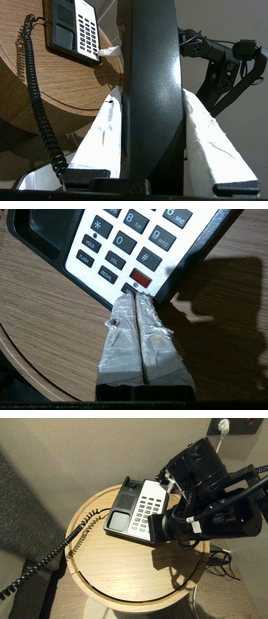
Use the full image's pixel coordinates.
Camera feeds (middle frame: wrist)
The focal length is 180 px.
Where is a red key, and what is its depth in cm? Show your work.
Pixel: (140, 278)
Edge pixels: (132, 271), (149, 284)
Apparent span = sqrt((149 - 132)^2 + (284 - 271)^2) = 21 px
True span ≈ 1.4 cm
Distance from the camera = focal length * true span / apparent span = 180 * 1.4 / 21 = 12.0 cm
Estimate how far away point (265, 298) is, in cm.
12.4
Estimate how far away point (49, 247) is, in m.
0.146
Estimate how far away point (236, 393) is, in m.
0.146
